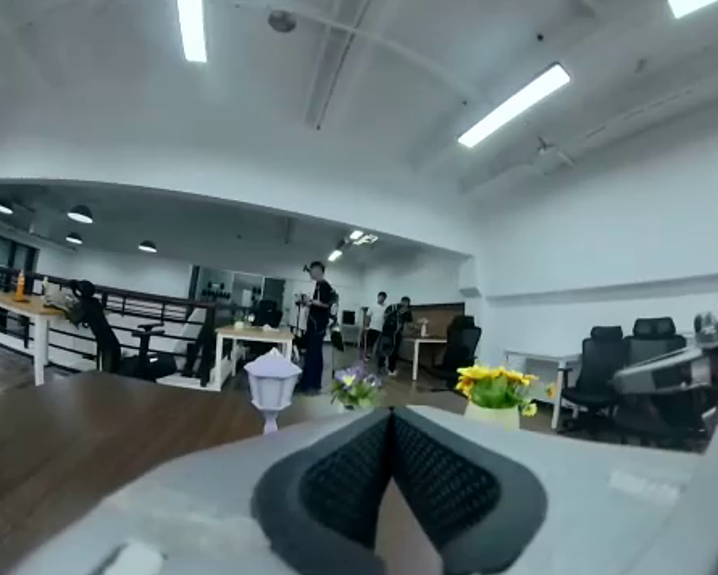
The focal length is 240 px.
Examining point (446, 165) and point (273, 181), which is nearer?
point (273, 181)

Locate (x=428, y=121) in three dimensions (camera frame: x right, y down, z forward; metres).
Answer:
(0.801, -1.994, 2.494)

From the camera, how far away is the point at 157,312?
2.38m

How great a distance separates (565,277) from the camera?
2180mm

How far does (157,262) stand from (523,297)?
6628 millimetres

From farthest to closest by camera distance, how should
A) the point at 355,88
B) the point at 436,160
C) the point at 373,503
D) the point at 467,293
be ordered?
the point at 467,293 > the point at 436,160 > the point at 355,88 > the point at 373,503

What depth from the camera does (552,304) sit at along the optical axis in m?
2.37

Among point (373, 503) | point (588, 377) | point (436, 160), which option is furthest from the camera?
point (436, 160)

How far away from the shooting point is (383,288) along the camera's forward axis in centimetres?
536.6

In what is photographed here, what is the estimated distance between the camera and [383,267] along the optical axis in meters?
5.51

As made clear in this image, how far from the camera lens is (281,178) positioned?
267.4 cm

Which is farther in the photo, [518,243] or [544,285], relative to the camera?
[518,243]

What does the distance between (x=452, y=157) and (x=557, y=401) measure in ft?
10.51

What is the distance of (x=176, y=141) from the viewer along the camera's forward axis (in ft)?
7.50

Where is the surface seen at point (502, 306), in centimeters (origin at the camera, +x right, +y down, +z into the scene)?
(199.0, 26.8, 304.0)

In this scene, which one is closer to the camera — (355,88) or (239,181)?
(355,88)

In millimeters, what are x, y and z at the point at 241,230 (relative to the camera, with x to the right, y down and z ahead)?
(-2494, -1192, 4844)

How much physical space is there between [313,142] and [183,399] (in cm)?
310.8

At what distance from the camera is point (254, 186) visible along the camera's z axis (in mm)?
2581

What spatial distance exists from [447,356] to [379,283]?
2694mm

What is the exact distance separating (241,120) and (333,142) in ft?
3.93

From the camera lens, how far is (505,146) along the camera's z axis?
2.44m

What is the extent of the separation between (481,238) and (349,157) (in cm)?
228.6
